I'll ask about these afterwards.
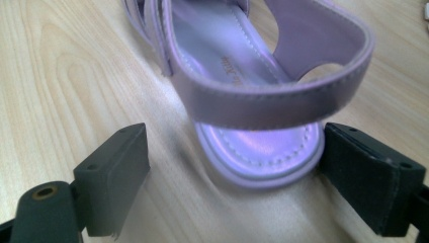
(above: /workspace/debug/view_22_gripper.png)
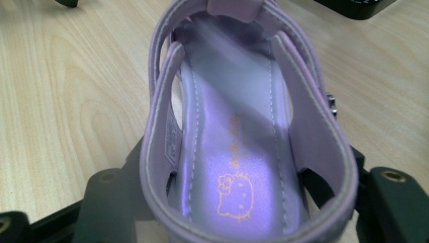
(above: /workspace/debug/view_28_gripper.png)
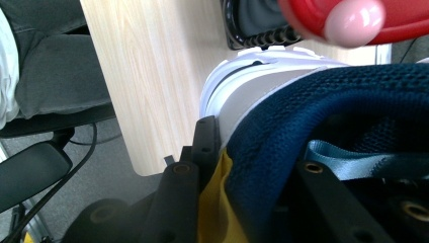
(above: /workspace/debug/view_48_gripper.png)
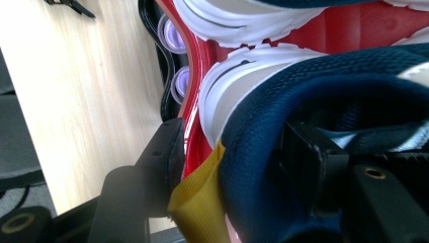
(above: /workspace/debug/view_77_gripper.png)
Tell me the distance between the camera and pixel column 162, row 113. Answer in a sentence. The depth is 36.1cm.
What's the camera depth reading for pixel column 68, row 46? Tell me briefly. About 39.7cm.
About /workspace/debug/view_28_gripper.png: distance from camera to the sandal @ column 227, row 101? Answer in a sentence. The sandal @ column 227, row 101 sits about 10.8cm away.
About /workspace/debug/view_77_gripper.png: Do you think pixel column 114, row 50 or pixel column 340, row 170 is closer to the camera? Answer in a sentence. The nearer one is pixel column 340, row 170.
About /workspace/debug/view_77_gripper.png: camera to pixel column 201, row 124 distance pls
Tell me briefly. Around 16.0cm.
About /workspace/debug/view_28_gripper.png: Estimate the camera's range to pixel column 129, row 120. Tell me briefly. Roughly 12.6cm.
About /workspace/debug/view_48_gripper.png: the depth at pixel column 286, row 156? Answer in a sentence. It's 7.1cm away.
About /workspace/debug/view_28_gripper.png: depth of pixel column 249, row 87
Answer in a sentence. It's 11.4cm away.
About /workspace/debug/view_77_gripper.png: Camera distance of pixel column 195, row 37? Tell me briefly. Depth: 14.7cm.
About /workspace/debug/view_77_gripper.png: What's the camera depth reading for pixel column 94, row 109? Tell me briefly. Depth: 43.2cm.
